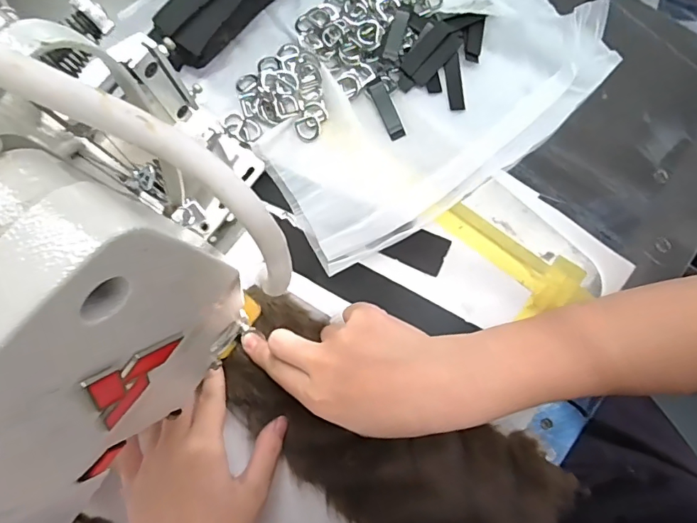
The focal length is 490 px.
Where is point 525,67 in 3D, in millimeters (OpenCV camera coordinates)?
(140, -153, 385)

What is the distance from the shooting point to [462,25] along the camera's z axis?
0.387 meters

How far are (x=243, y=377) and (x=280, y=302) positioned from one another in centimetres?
5.8

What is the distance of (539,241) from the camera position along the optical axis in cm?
36.4

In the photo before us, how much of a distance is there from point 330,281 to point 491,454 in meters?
0.162

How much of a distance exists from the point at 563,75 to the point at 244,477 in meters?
0.365

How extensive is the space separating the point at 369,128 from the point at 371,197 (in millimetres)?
60

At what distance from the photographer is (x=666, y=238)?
1.193 feet

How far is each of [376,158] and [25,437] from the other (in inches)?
11.59

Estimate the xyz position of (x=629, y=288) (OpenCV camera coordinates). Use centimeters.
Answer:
(20.3, 2.0, 35.0)

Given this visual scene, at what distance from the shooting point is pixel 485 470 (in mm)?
325

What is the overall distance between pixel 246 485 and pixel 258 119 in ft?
0.862

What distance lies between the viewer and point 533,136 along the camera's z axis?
1.239 ft

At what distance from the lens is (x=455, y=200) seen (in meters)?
0.370

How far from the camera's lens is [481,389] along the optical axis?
10.67 inches

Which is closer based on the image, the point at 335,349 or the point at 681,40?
the point at 335,349

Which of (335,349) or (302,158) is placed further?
(302,158)

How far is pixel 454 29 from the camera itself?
0.388 metres

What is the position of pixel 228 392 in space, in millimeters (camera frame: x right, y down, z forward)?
(-84, 91, 339)

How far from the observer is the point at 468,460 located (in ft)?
1.068
